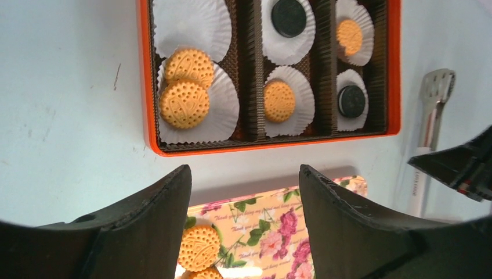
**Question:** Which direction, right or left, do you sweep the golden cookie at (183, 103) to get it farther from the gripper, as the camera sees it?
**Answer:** left

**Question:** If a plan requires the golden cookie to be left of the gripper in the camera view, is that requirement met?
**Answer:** yes

